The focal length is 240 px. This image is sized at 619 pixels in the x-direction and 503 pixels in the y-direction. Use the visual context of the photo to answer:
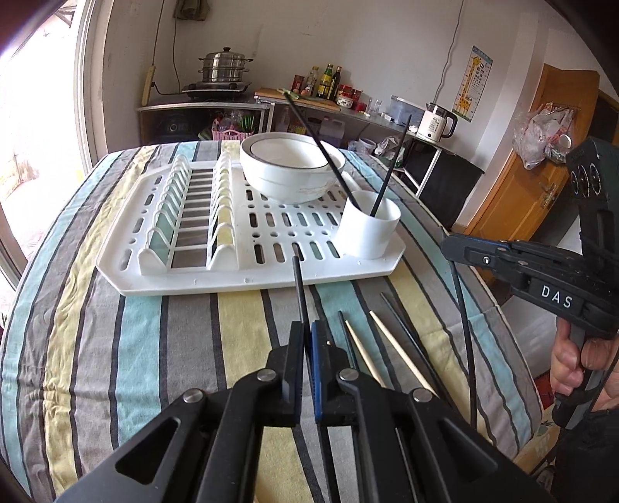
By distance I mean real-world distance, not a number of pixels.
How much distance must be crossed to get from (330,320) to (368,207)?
156mm

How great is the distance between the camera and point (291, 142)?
0.351m

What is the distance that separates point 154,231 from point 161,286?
0.063m

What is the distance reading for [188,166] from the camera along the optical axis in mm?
359

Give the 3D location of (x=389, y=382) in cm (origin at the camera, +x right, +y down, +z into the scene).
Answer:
(7.9, 11.0, 19.6)

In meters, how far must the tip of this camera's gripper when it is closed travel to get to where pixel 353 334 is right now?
0.108

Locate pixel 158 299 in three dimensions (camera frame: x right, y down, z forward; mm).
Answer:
(-146, 33, 202)

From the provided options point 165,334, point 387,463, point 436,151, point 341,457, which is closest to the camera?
point 387,463

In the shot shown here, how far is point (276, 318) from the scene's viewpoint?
22.1cm

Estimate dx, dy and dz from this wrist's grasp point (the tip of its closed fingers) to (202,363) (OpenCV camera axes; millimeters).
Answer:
(-86, 47, 44)

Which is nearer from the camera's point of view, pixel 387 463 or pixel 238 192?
pixel 387 463

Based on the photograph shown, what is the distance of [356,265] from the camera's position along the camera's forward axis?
10.86 inches

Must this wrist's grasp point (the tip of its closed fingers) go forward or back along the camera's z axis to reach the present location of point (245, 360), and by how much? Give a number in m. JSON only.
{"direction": "forward", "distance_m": 0.056}

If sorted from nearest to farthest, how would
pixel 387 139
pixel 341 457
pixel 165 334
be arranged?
pixel 341 457 < pixel 165 334 < pixel 387 139

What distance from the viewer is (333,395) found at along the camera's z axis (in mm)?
72

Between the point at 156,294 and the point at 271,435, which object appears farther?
the point at 156,294

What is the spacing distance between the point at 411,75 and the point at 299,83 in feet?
2.600

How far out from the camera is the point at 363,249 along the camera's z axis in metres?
0.277

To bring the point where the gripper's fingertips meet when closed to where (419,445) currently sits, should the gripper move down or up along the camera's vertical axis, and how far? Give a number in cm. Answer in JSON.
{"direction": "down", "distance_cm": 1.7}

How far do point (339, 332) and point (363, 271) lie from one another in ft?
0.261

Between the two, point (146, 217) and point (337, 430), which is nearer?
point (337, 430)

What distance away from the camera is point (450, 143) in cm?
149.6

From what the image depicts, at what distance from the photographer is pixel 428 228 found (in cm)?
40.9

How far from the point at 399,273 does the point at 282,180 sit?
194 mm

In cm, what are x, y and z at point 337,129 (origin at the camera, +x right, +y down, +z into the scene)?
(20.7, -87.4, 134.2)

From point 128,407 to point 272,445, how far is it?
0.399 ft

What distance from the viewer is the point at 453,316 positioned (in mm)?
271
